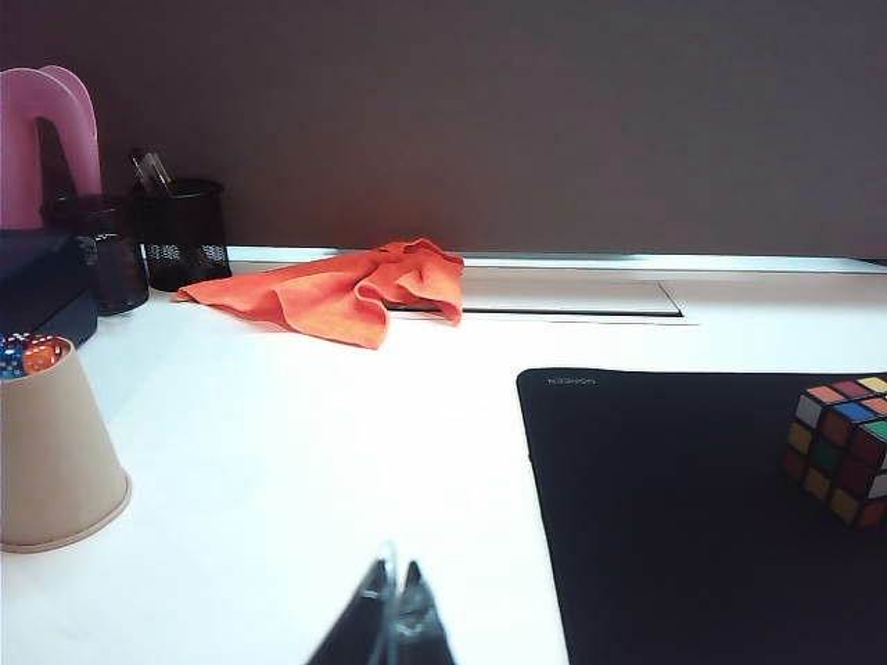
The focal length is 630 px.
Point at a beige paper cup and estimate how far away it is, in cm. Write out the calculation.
Position in the image: (63, 477)
Opposite edges: (9, 380), (77, 540)
Apparent size = sqrt((77 - 9)^2 + (540 - 380)^2) = 174 px
Physical size ≈ 9.1 cm
Distance = focal length * physical size / apparent size = 630 * 9.1 / 174 = 32.9 cm
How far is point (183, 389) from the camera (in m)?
0.471
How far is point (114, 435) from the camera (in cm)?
41.7
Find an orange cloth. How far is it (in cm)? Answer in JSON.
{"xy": [330, 298], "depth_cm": 60.2}
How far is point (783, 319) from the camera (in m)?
0.604
